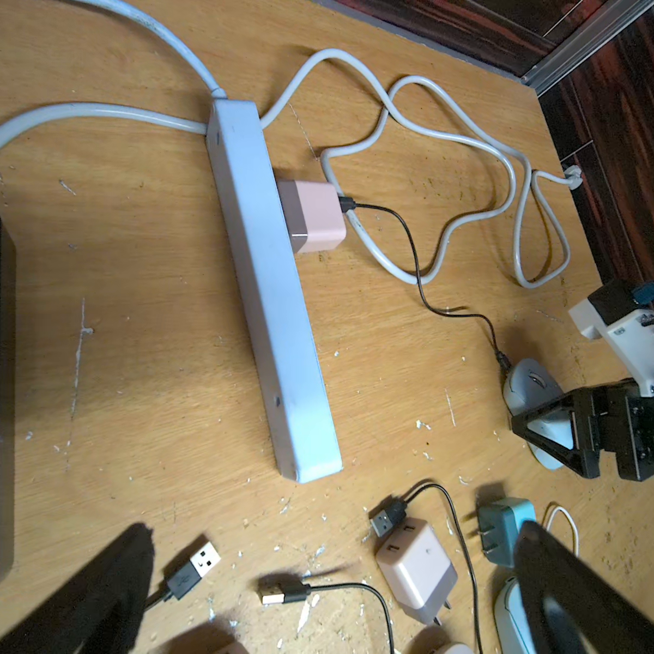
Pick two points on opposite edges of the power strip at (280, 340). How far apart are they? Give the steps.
Real size ≈ 22.0 cm
Edge pixels: (225, 99), (313, 480)
Size in the image = √((313 − 225)² + (480 − 99)²) = 391 px
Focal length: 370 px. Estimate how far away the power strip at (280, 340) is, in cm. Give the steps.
Distance = focal length × real size ÷ size in the image = 370 × 22.0 ÷ 391 = 20.8 cm
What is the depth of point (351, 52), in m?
0.370
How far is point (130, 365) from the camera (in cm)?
20.7
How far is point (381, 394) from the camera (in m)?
0.293
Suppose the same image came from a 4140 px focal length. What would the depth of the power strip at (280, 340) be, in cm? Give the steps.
Distance = focal length × real size ÷ size in the image = 4140 × 22.0 ÷ 391 = 232.9 cm
